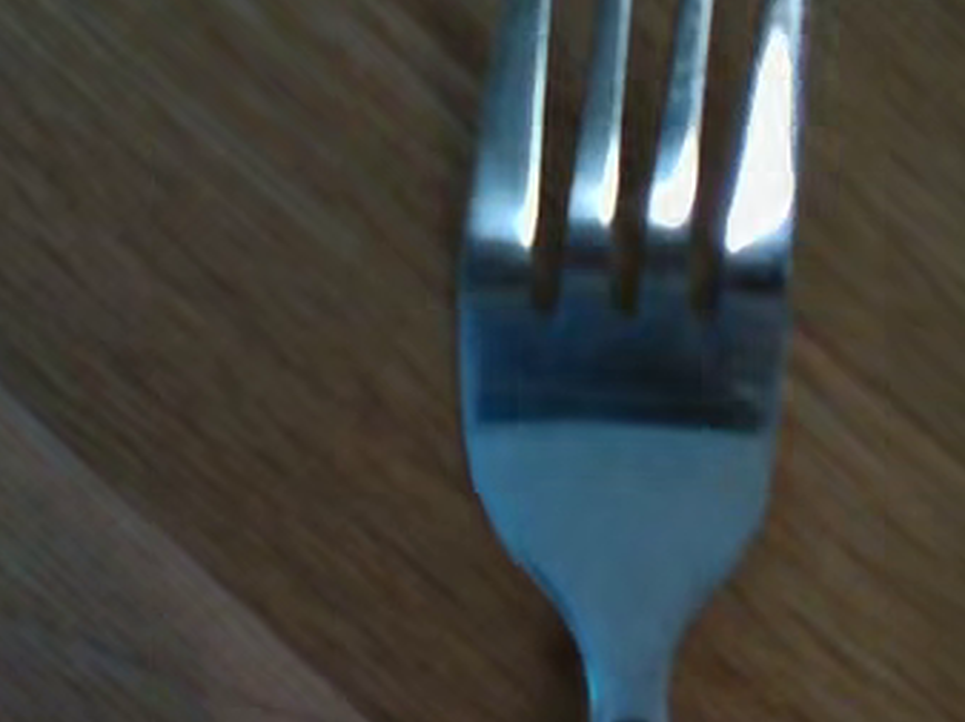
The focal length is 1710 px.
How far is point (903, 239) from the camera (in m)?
0.153
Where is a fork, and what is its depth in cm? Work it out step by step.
Location: (617, 393)
Edges: (463, 372), (777, 395)
Size in the image = sqrt((777 - 463)^2 + (395 - 372)^2) = 315 px
Real size ≈ 2.7 cm
Distance = focal length * real size / size in the image = 1710 * 2.7 / 315 = 14.7 cm
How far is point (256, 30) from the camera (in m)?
0.153
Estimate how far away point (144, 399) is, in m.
0.151
